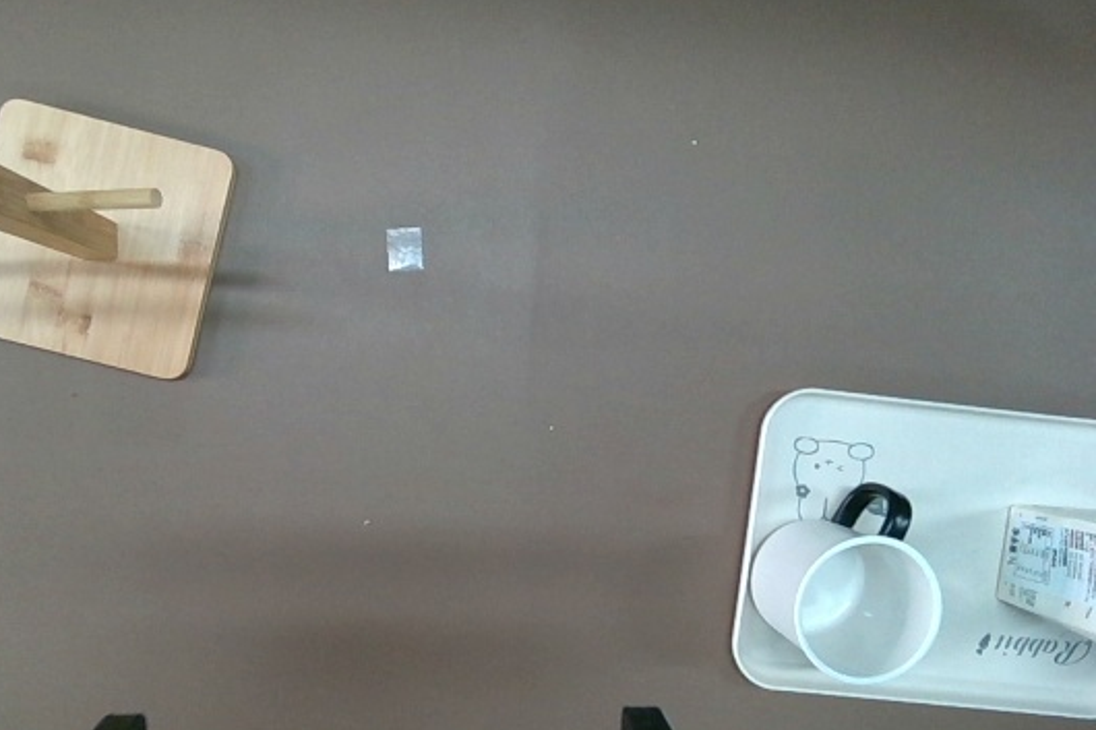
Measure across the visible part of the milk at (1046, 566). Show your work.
True size ≈ 7.5 cm
Endpoints: (1046, 507), (1046, 617)
Size in the image = 617 − 507 = 110 px
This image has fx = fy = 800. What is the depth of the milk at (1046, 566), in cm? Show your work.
Distance = focal length × true size ÷ size in the image = 800 × 7.5 ÷ 110 = 54.5 cm
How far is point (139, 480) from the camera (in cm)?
56.1
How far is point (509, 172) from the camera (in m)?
0.555
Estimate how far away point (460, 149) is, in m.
0.552
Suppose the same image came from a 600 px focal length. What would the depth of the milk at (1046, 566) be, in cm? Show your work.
Distance = focal length × true size ÷ size in the image = 600 × 7.5 ÷ 110 = 40.9 cm
